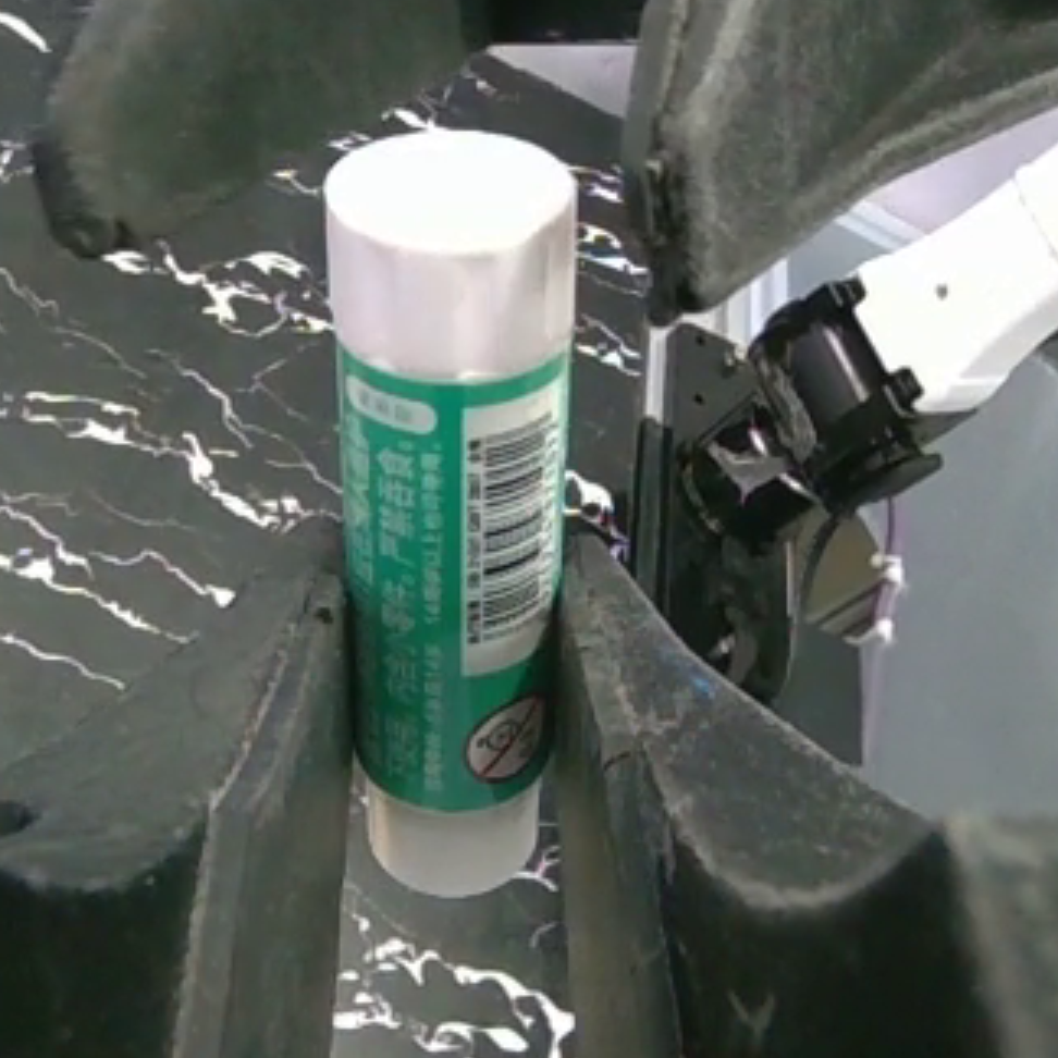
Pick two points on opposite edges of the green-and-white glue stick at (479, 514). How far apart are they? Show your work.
Physical size ≈ 1.8 cm
Opposite edges: (344, 514), (563, 514)
Size in pixels = 563 − 344 = 219 px
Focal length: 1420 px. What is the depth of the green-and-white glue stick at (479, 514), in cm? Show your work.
Distance from the camera = focal length × physical size ÷ size in pixels = 1420 × 1.8 ÷ 219 = 11.7 cm
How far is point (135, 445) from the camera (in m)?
0.557
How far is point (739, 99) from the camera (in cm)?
9.1
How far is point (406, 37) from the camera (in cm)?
15.2
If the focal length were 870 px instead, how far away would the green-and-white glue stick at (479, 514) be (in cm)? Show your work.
Distance from the camera = focal length × physical size ÷ size in pixels = 870 × 1.8 ÷ 219 = 7.2 cm
